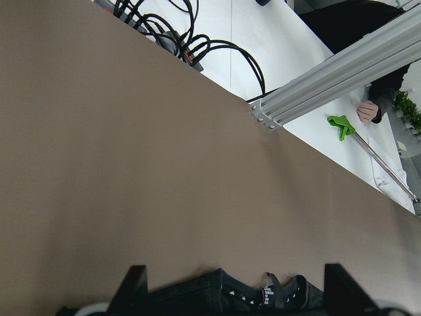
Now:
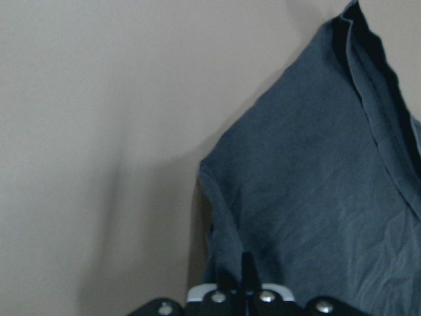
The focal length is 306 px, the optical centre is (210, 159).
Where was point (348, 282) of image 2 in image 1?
out of view
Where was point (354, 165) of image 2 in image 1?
out of view
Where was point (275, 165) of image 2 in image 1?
out of view
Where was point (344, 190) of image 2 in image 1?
out of view
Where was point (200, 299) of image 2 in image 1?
on the gripper
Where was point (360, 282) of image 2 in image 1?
out of view
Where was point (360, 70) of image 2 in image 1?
out of view
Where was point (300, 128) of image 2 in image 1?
out of view
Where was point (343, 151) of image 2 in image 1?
out of view
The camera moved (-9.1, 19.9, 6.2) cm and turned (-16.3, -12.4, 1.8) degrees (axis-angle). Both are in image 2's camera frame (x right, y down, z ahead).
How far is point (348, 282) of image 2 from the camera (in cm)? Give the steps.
Match in image 1: out of view, so can't triangulate
Depth by eye ~ 22.8 cm
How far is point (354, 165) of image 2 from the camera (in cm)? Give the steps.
Match in image 1: out of view, so can't triangulate
Depth by eye ~ 26.3 cm
